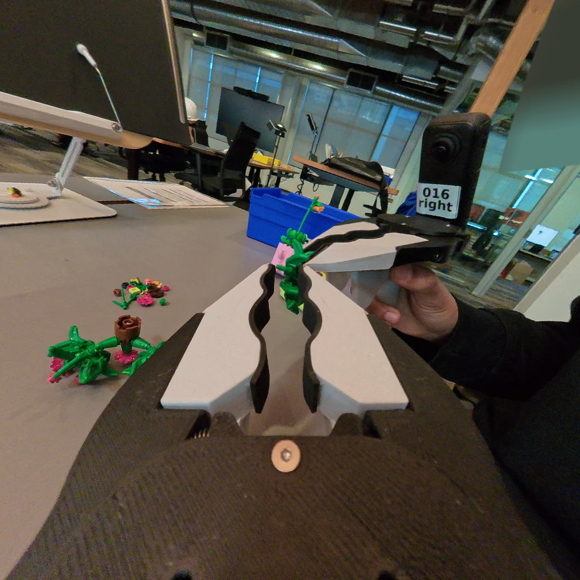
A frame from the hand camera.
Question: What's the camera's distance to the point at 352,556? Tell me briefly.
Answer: Around 0.04 m.

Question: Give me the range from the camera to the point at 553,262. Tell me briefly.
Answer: I'd say 2.41 m.

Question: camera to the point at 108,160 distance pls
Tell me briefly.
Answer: It's roughly 3.93 m from the lens.

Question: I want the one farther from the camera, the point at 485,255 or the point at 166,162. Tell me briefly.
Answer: I think the point at 485,255.

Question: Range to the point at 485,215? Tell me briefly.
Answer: The point at 485,215 sits about 4.84 m away.

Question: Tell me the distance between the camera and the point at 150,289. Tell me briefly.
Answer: 0.27 m, roughly.

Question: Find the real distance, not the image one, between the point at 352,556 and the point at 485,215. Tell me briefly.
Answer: Roughly 6.36 m.

